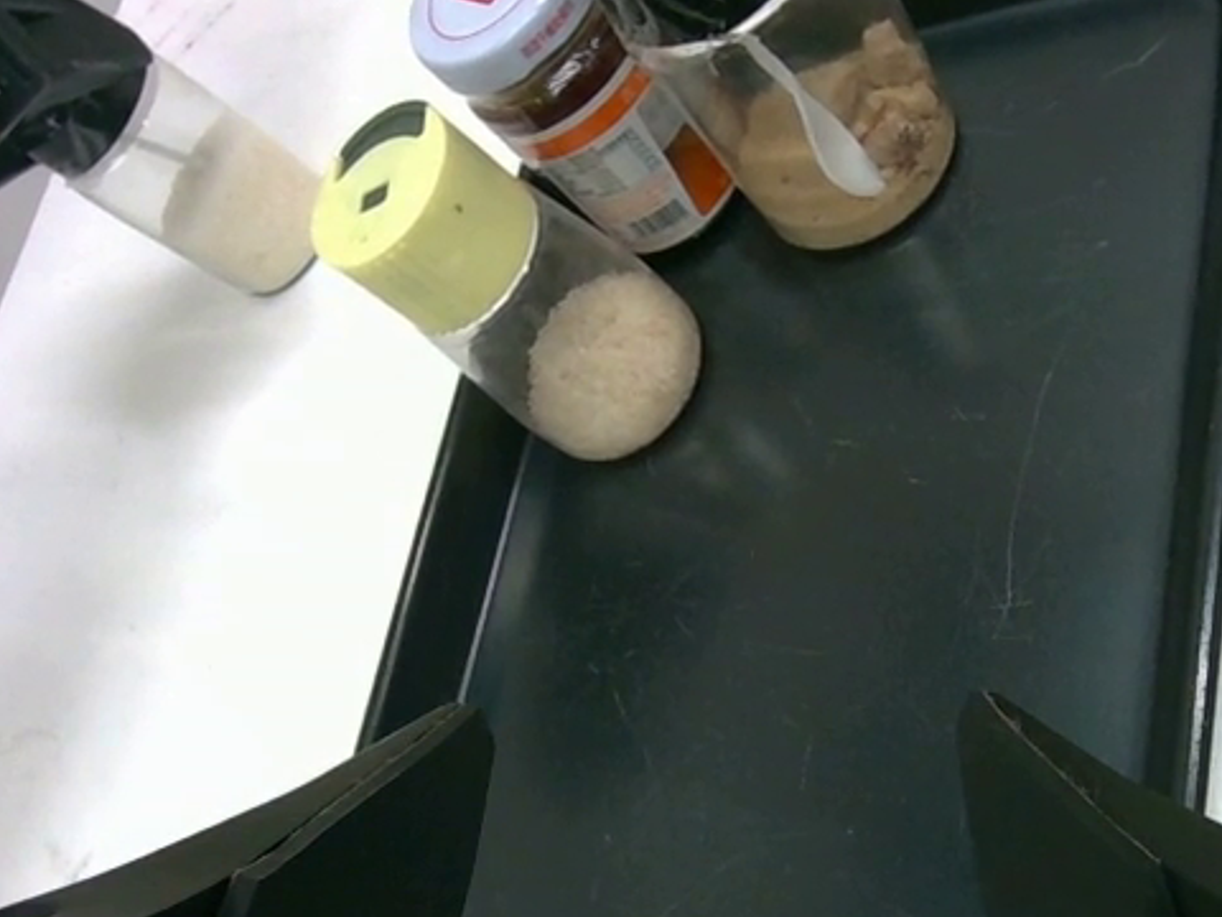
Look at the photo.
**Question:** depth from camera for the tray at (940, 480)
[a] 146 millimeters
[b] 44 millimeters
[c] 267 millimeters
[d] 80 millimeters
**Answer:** [c] 267 millimeters

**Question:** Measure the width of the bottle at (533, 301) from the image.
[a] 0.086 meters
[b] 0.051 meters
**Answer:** [b] 0.051 meters

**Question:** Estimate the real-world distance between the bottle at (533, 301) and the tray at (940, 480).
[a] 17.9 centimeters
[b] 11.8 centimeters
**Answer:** [b] 11.8 centimeters

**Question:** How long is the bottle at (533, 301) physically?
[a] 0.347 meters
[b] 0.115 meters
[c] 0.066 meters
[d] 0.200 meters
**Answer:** [b] 0.115 meters

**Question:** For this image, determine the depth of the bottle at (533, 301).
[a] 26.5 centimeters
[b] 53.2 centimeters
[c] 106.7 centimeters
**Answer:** [a] 26.5 centimeters

